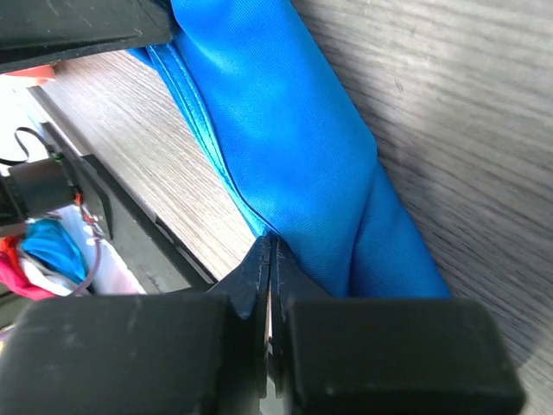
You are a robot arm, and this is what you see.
Is the gripper's aim off the cloth near x=268, y=110 by no more than 0.024 meters? True or false? Answer: False.
